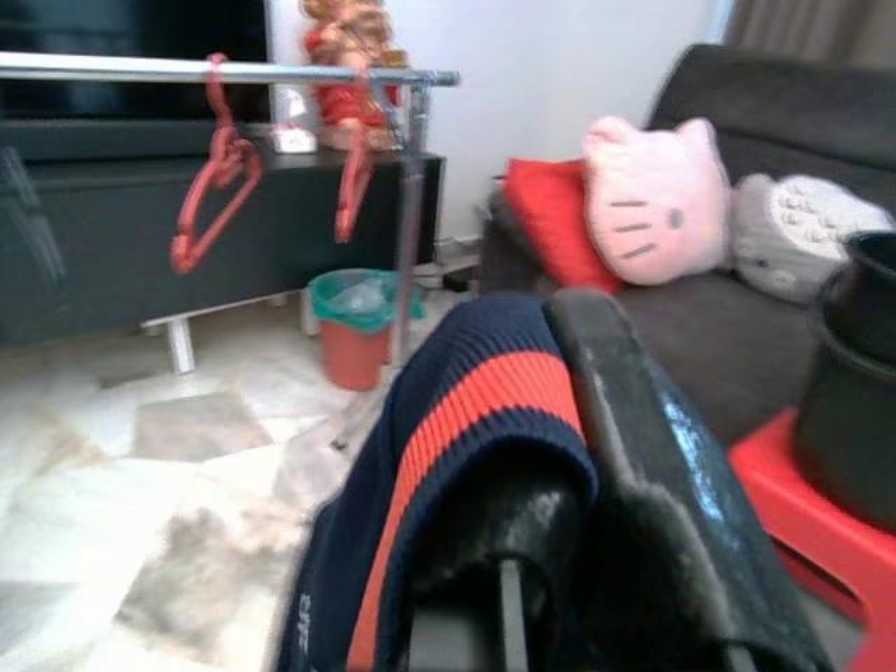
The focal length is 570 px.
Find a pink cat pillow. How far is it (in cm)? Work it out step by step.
Location: (658, 188)
Opposite edges: (656, 132), (656, 283)
Span in the image = 283 − 132 = 151 px
Physical span ≈ 32.5 cm
Depth = focal length × physical span ÷ span in the image = 570 × 32.5 ÷ 151 = 122.7 cm
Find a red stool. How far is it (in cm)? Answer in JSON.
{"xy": [819, 535], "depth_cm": 67.4}
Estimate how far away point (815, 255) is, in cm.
112.5
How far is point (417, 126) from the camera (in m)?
0.835
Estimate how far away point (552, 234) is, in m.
1.206
